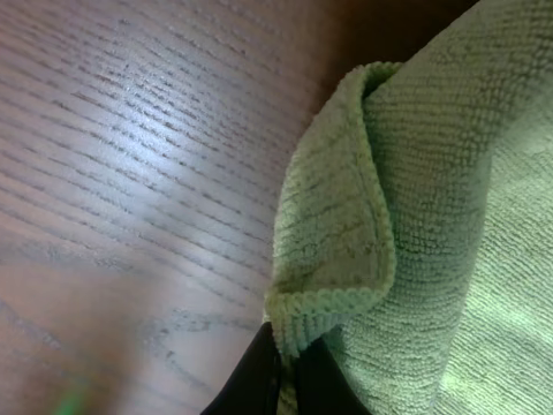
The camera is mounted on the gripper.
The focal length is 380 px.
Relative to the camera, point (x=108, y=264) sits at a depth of 15.4 centimetres.
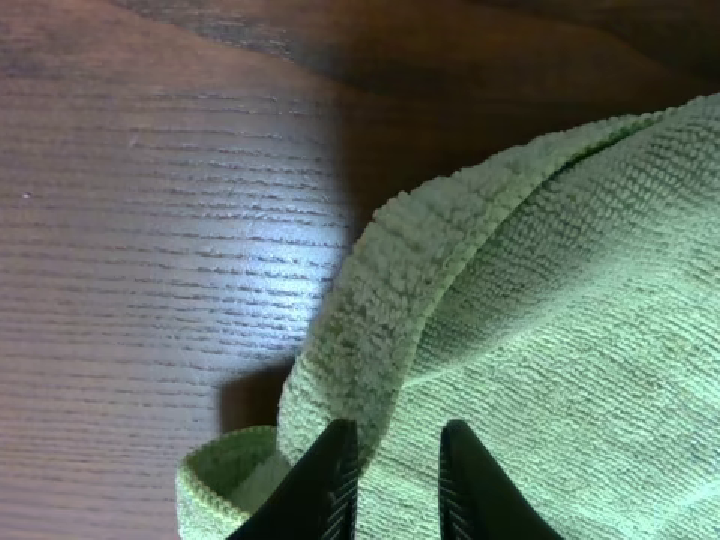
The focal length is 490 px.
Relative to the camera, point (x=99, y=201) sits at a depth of 12.1 centimetres.
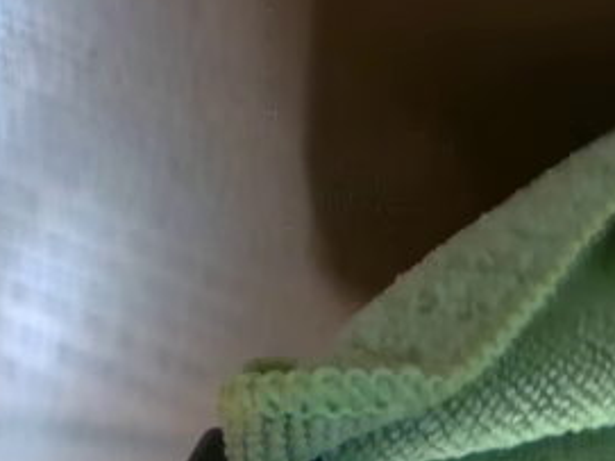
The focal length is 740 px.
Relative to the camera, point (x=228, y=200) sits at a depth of 13.6 centimetres.
